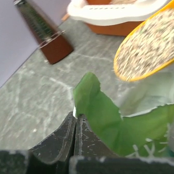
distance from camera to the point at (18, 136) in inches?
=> It's 21.5 inches away.
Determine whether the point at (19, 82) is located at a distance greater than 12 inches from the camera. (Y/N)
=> Y
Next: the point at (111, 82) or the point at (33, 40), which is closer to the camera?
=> Pretty sure it's the point at (111, 82).
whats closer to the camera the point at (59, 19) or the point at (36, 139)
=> It's the point at (36, 139).
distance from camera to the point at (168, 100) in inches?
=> 9.3 inches, roughly.
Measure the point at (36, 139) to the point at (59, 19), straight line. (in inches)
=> That's roughly 19.2 inches.
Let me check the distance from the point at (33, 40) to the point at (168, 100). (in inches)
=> My estimate is 24.8 inches.
